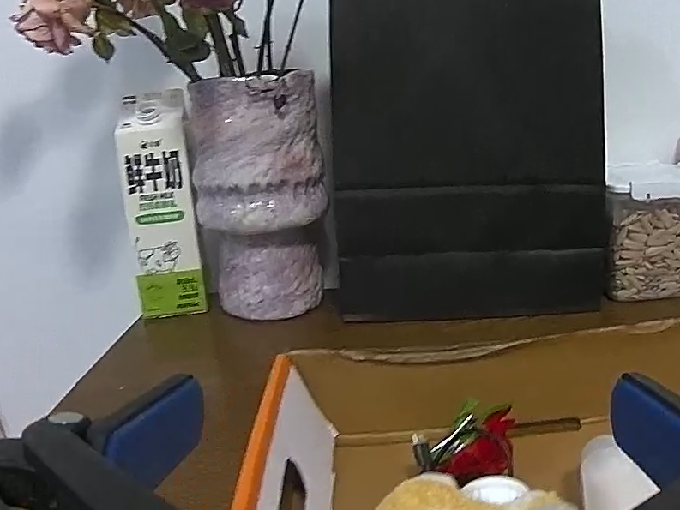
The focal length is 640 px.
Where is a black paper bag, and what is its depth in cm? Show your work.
Position in the image: (467, 81)
Edges: (332, 102), (603, 94)
Apparent size = √((603 − 332)² + (102 − 94)²) = 271 px
Real size ≈ 24.7 cm
Depth = focal length × real size ÷ apparent size = 640 × 24.7 ÷ 271 = 58.3 cm
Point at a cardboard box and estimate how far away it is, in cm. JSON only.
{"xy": [339, 418], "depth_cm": 40.1}
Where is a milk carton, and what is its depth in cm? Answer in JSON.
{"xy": [153, 163], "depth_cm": 60.1}
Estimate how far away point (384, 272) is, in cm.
60.2
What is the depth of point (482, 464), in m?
0.331
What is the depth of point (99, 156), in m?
0.700
